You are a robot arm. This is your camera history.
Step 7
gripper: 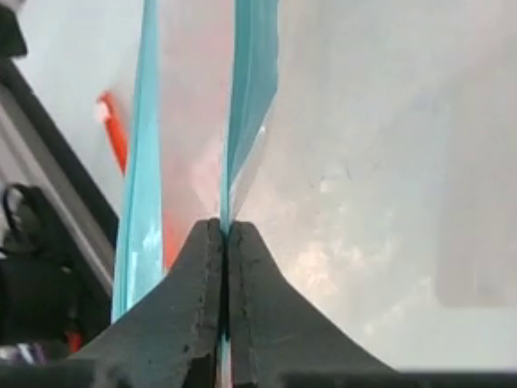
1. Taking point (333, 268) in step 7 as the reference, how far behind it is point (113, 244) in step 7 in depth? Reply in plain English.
5.3 in behind.
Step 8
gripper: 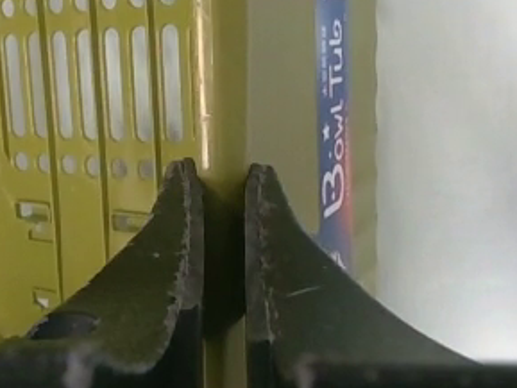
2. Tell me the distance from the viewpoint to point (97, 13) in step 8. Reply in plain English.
Roughly 12.0 in from the viewpoint.
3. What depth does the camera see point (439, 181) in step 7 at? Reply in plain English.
Roughly 12.8 in from the viewpoint.
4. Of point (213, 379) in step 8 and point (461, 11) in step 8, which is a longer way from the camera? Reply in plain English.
Point (461, 11) in step 8.
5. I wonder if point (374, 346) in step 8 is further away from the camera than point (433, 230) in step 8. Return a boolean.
False
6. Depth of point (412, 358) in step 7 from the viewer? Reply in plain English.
12.8 in or so.
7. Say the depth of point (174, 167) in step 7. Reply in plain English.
It's 17.5 in away.
